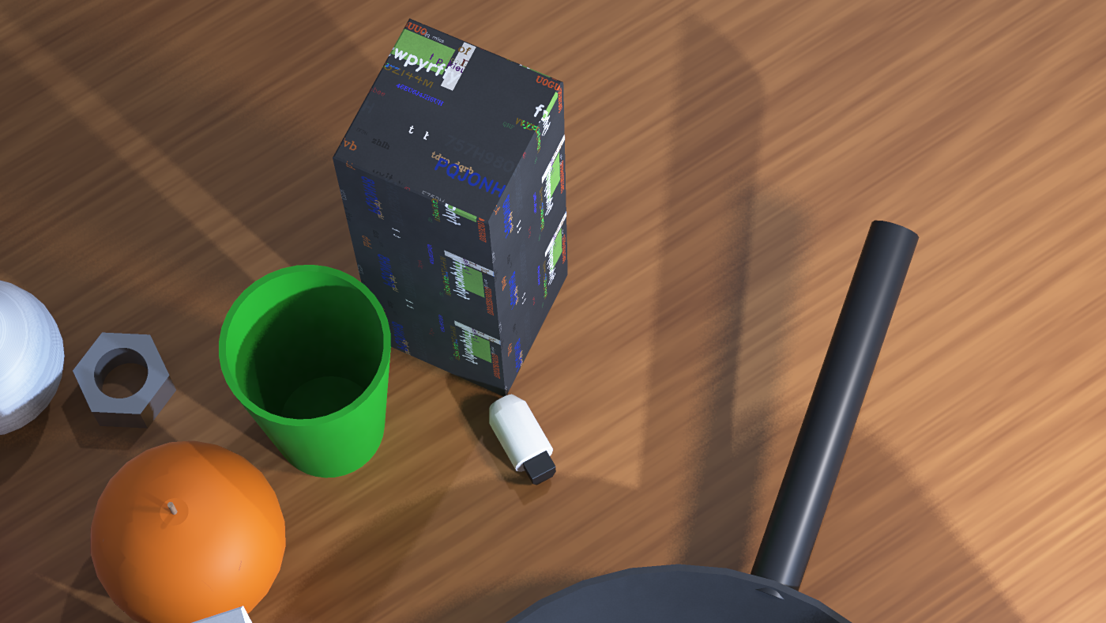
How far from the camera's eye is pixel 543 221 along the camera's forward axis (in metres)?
1.039

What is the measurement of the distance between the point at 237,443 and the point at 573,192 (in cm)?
19.9

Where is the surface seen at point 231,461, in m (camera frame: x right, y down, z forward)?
(-0.138, 0.064, 1.051)

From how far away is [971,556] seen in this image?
1.096 m

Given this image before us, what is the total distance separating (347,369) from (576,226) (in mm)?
131

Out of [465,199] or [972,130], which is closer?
[465,199]

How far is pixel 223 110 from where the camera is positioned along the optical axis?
118.3cm

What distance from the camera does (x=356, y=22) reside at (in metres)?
1.199

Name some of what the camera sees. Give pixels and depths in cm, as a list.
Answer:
- box (458, 202): 94.3 cm
- nut (112, 357): 112.4 cm

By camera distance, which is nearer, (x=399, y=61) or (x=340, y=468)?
(x=399, y=61)

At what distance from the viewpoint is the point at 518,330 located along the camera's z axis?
3.571ft

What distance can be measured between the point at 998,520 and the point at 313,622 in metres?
0.312

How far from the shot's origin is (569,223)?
3.801 ft

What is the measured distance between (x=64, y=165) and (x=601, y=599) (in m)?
0.343

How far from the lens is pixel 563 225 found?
1.088m

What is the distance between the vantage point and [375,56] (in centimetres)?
119.2

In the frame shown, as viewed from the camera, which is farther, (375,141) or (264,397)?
(264,397)

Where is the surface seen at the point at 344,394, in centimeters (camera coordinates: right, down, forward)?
(-9.6, 3.8, 112.4)
